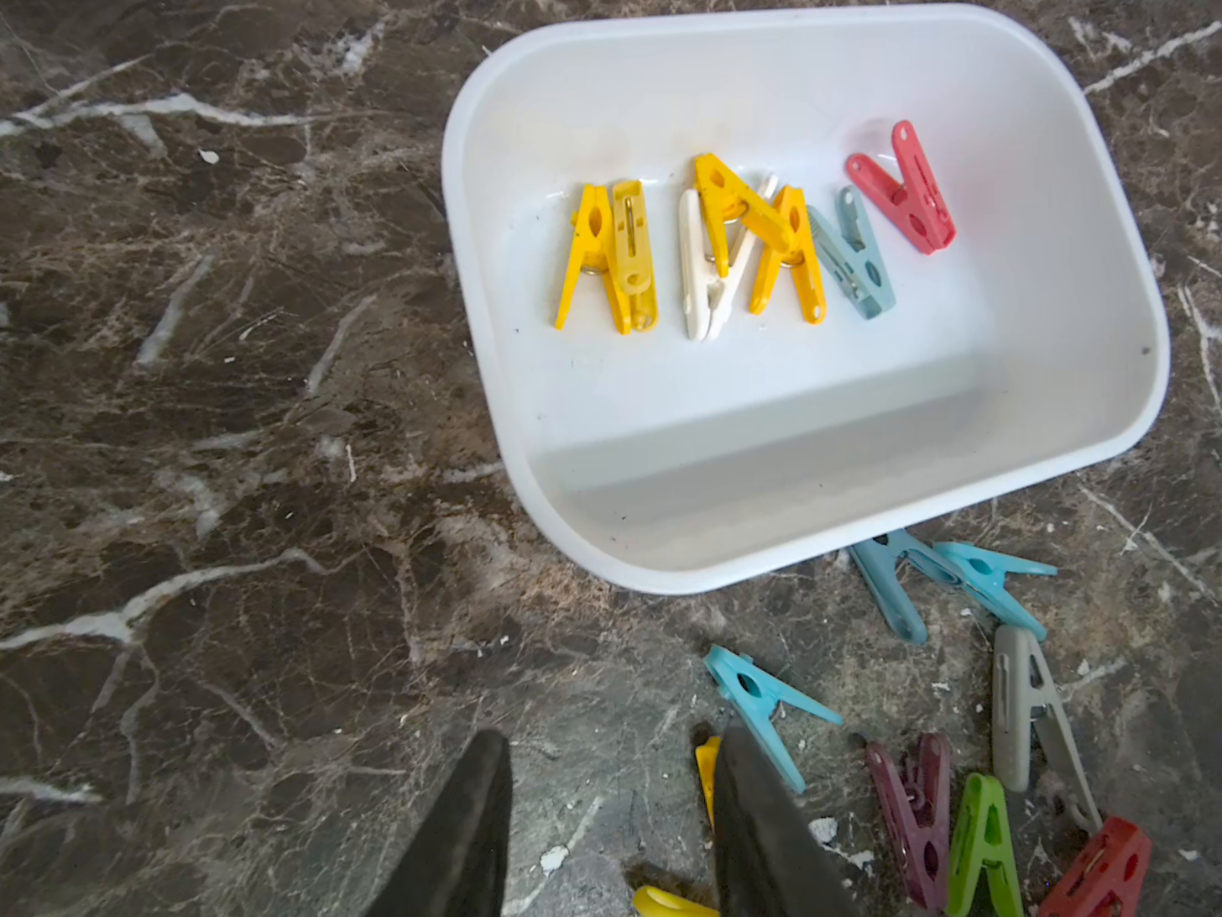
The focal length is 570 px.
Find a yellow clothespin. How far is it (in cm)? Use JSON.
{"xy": [732, 201], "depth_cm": 22.4}
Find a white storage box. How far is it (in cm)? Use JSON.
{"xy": [698, 463], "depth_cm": 22.3}
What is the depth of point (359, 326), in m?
0.207
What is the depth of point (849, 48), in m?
0.205
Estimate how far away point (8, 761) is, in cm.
16.5
